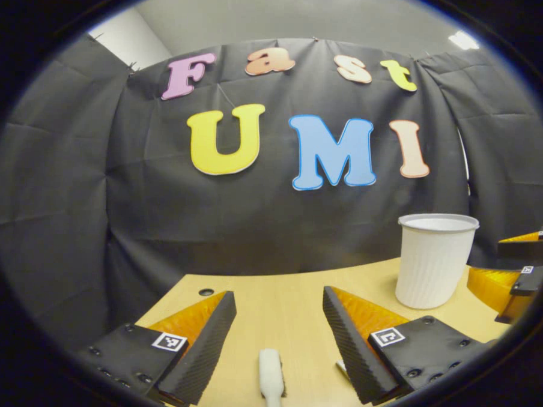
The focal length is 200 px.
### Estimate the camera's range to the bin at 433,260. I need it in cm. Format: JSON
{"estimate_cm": 30.9}

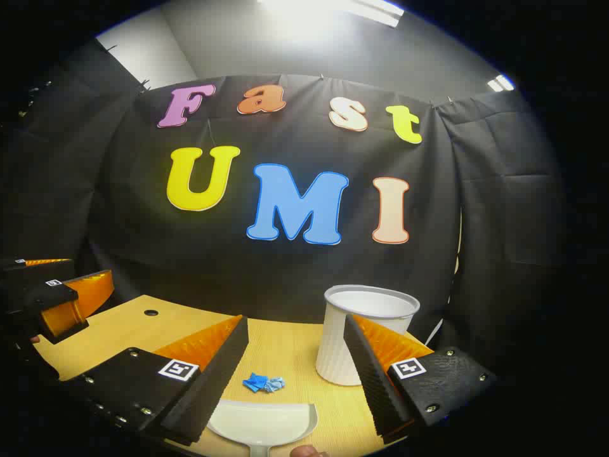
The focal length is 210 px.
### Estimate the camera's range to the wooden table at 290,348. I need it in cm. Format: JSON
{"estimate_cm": 48.9}

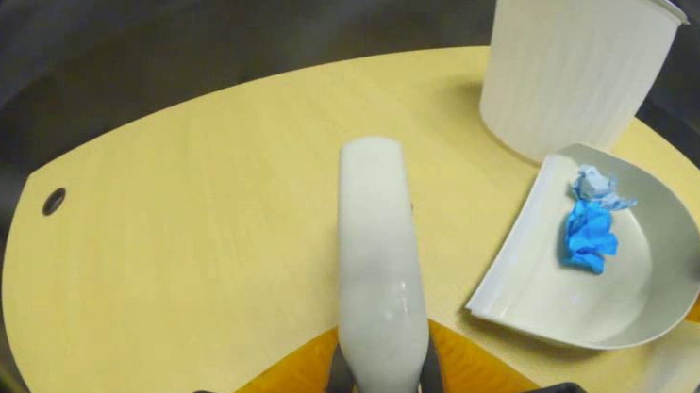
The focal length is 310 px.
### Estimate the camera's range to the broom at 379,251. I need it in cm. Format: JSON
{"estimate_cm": 11.9}

